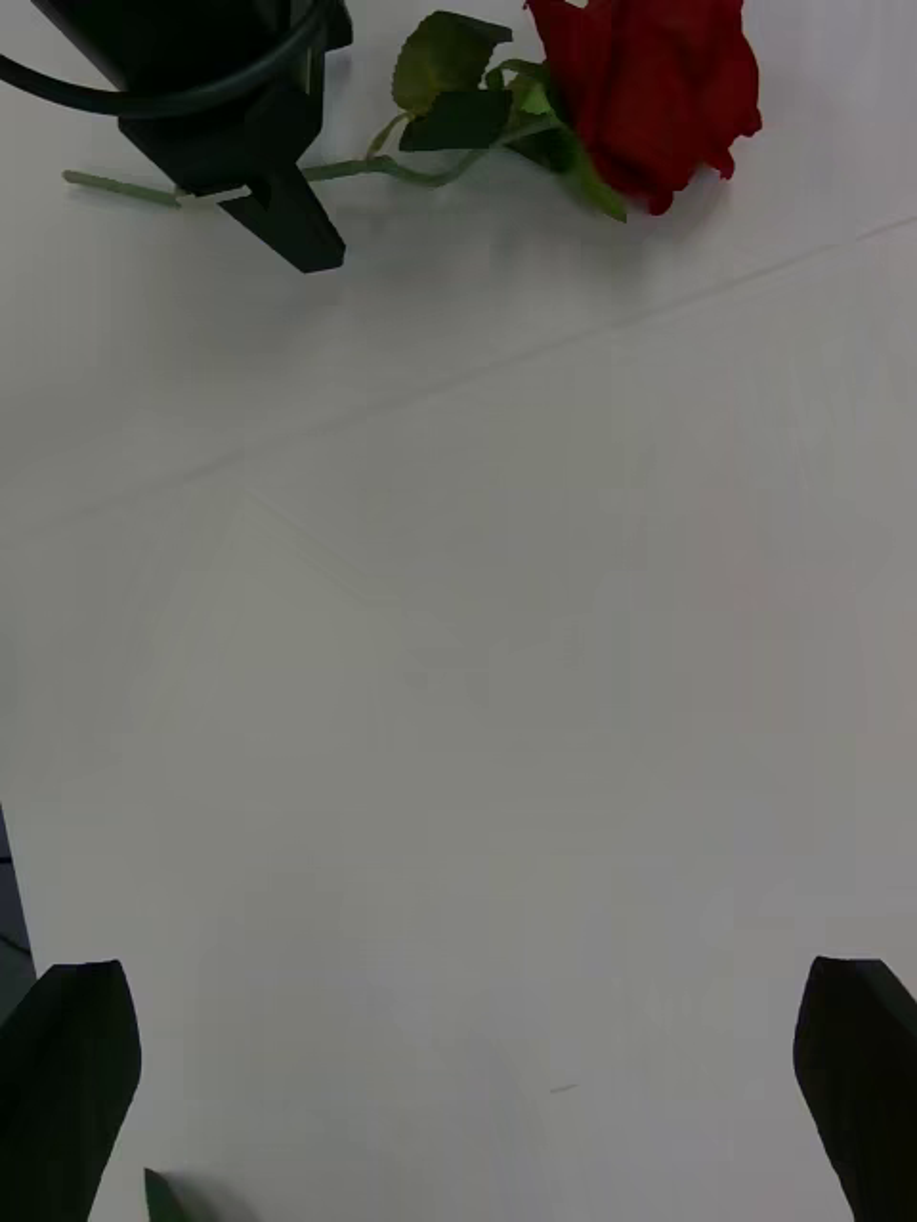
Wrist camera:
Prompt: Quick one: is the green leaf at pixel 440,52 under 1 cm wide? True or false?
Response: False

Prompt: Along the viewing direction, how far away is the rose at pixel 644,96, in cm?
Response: 24.5 cm

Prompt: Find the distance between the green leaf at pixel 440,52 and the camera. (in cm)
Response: 27.7 cm

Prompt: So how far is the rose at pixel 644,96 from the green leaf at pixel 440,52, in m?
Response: 0.085 m

